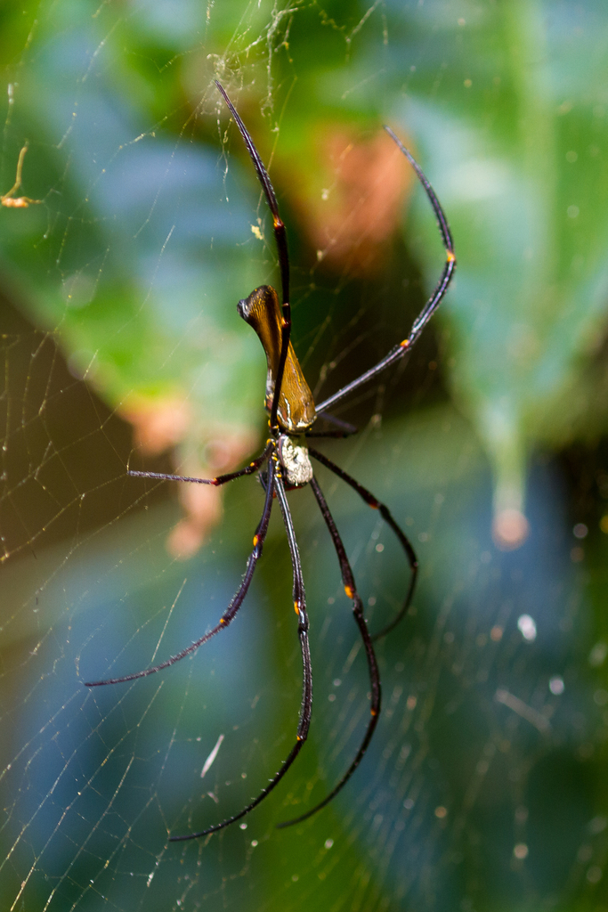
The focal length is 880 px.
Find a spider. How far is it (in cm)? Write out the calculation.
Location: (299, 469)
Opposite edges: (282, 826), (386, 130)
Apparent size = sqrt((386 - 282)**2 + (826 - 130)**2) = 704 px
Physical size ~ 12.7 cm
Depth = focal length * physical size / apparent size = 880 * 12.7 / 704 = 15.9 cm
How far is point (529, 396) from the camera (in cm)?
16.3
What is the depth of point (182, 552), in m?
0.19
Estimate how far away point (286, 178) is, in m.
0.18
